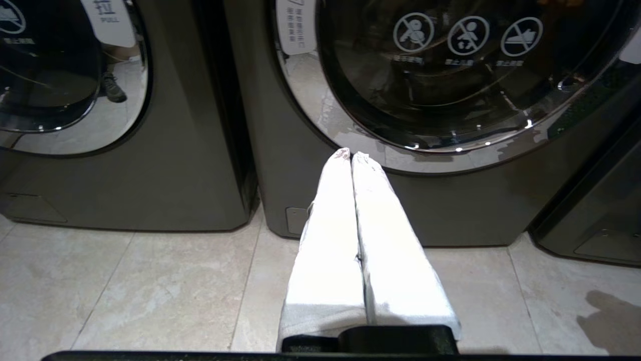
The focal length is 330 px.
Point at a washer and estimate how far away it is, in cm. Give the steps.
Location: (482, 123)
Edges: (248, 123), (617, 123)
Span in pixels = 617 − 248 = 369 px
True span ≈ 63.0 cm
Depth = focal length × true span ÷ span in pixels = 330 × 63.0 ÷ 369 = 56.3 cm
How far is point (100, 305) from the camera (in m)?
0.75
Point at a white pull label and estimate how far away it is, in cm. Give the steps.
Location: (301, 44)
Edges: (278, 27), (314, 26)
Span in pixels = √((314 − 278)² + (27 − 26)²) = 36 px
True span ≈ 4.9 cm
Depth = focal length × true span ÷ span in pixels = 330 × 4.9 ÷ 36 = 44.9 cm
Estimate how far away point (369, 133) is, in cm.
55.6
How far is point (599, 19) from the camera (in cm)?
43.0
